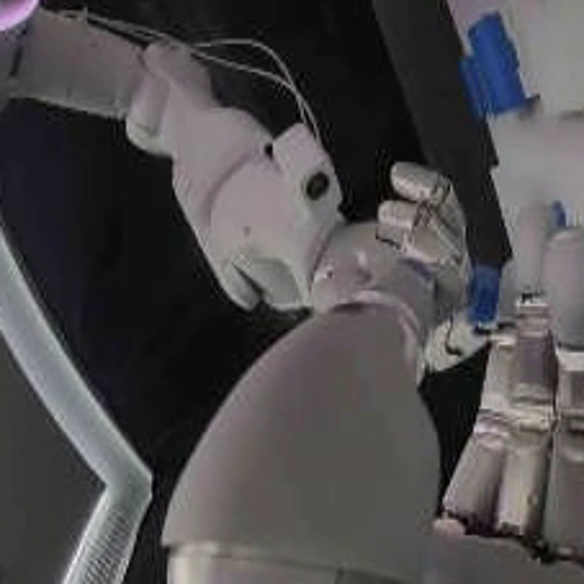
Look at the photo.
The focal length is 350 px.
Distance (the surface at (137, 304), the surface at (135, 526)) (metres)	1.03
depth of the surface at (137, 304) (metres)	1.73
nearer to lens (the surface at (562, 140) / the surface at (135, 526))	surface at (562, 140)
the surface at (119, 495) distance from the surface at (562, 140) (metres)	2.30
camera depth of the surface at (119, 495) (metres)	1.85
